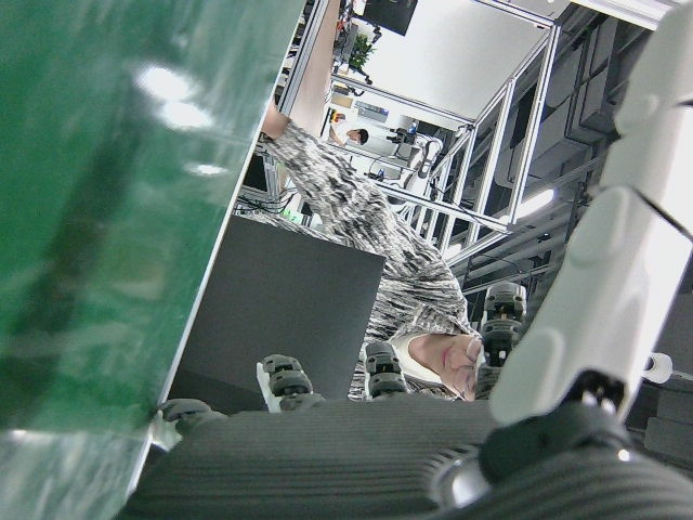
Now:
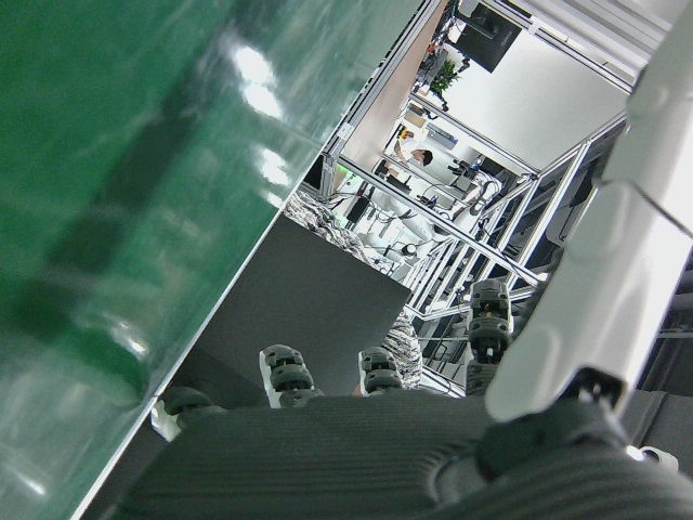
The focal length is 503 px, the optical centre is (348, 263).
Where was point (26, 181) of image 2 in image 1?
out of view
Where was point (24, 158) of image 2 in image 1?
out of view
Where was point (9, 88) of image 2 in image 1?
out of view
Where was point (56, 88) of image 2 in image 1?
out of view
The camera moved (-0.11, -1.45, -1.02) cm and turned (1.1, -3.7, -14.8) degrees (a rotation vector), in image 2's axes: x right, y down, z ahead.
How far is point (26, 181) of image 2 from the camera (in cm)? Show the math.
Same point in image 1: out of view, so can't triangulate
Estimated depth ≈ 13.8 cm
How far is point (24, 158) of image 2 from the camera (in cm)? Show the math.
Same point in image 1: out of view, so can't triangulate
Estimated depth ≈ 13.7 cm
